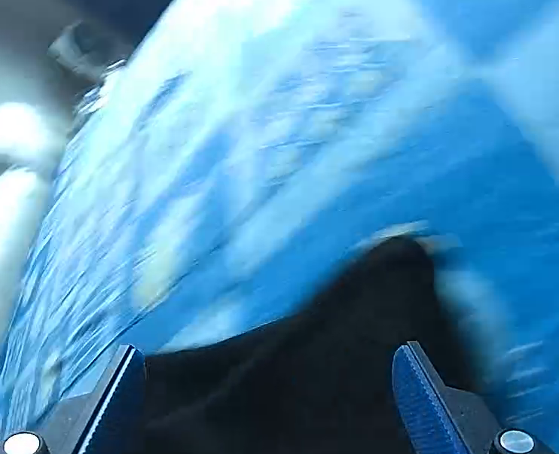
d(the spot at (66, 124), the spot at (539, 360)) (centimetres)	221.5
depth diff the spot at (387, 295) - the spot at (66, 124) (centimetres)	-179.4
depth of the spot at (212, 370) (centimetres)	25.6
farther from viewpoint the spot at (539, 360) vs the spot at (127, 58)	spot at (127, 58)
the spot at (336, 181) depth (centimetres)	27.4
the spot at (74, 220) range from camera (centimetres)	98.1
